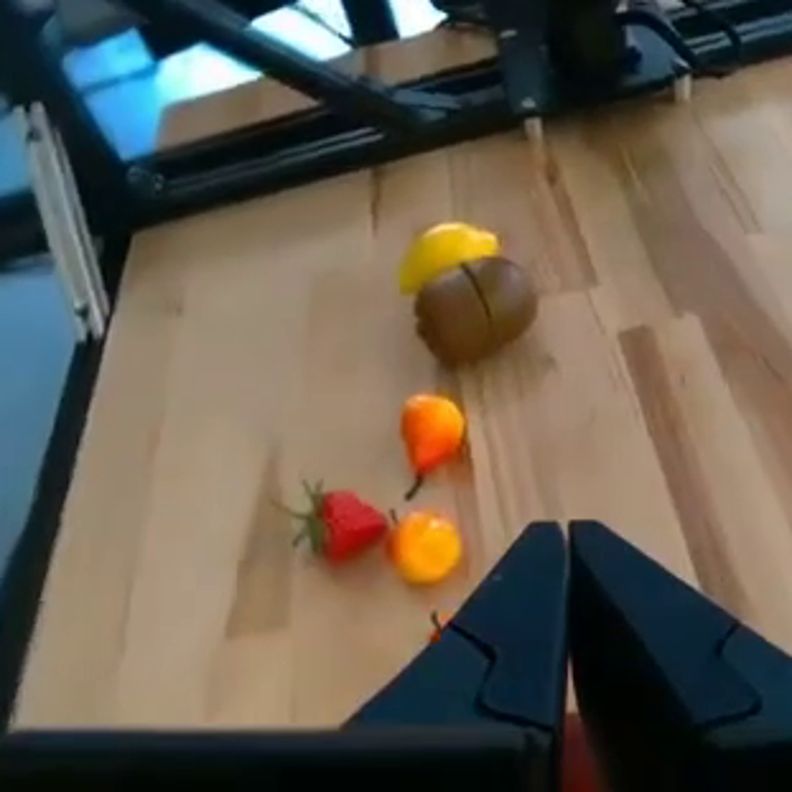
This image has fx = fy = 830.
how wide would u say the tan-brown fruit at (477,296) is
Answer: 6 centimetres.
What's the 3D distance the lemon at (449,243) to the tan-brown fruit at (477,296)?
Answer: 4 centimetres.
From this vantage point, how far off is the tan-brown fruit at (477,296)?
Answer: 43 centimetres.
